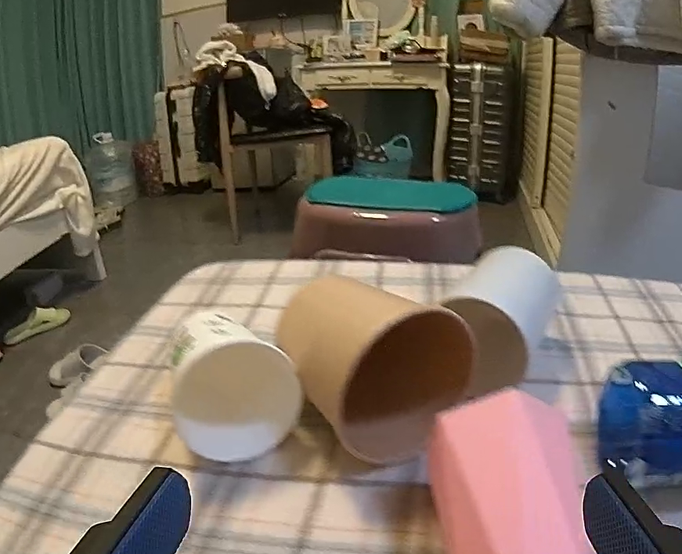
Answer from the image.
Depth ordering question: the spot at (268, 255) in front of the spot at (590, 95) relative to the camera? (Y/N)
Answer: N.
What distance separates the spot at (515, 135) from the camera in feet? Digits only.
Answer: 7.5
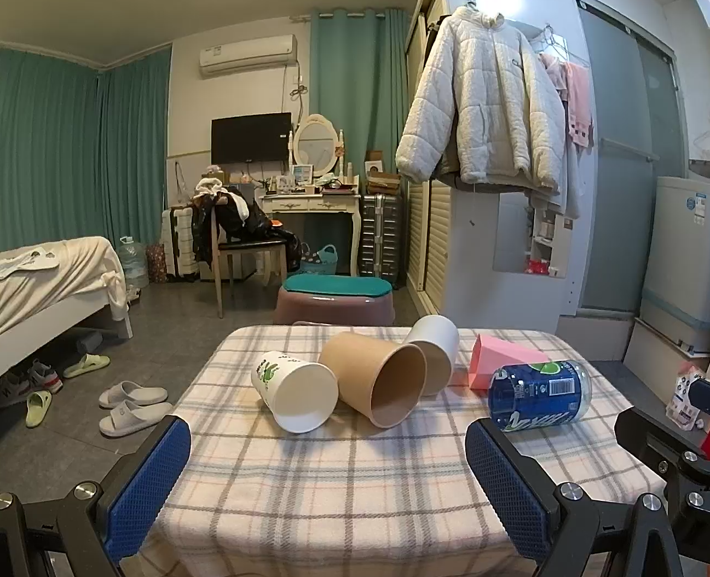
Depth ordering question: the spot at (525, 576) in front of the spot at (493, 117) relative to the camera? (Y/N)
Answer: Y.
What distance separates the spot at (312, 536) from the camera in feet? Digits only.
Answer: 0.6
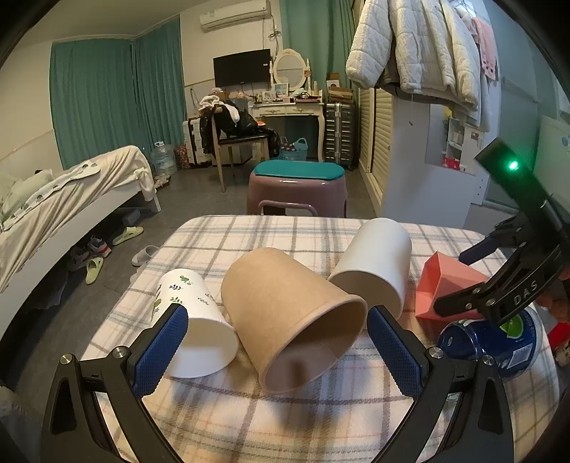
Depth ordering question: the spot at (115, 255) in front of the spot at (206, 401) relative to the camera? (Y/N)
Answer: N.
What distance separates the spot at (270, 174) from the camera in feet? Digits only.
Answer: 2.3
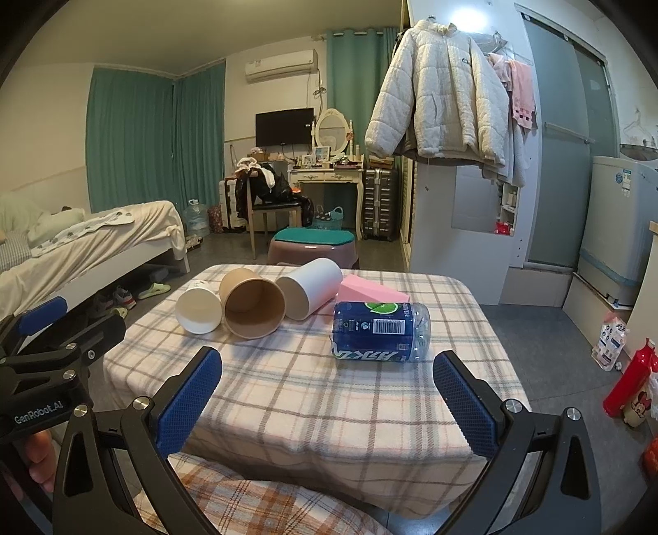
Depth ordering question: the spot at (212, 313) in front of the spot at (190, 267) relative to the camera? (Y/N)
Answer: Y.
What distance separates the spot at (165, 155) from the camera in feet? Digits only.
Answer: 9.4
